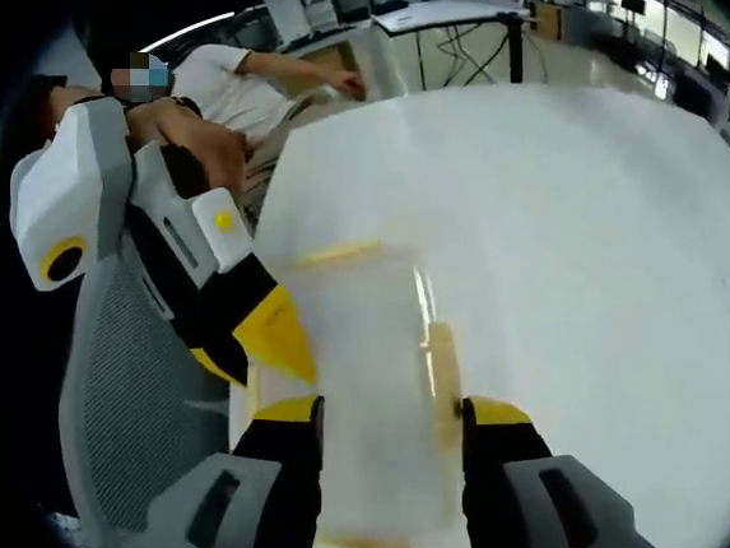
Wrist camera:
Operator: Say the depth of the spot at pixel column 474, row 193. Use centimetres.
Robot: Looks like 24.6 cm.
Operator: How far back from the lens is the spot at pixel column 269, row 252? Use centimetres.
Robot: That's 29.9 cm.
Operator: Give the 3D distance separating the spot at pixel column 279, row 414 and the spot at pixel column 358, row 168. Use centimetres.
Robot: Just about 30.2 cm.
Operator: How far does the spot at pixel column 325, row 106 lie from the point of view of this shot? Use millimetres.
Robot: That's 728 mm.
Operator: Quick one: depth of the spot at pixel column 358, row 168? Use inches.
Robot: Around 12.7 in.
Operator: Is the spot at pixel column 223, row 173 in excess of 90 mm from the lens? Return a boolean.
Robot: true
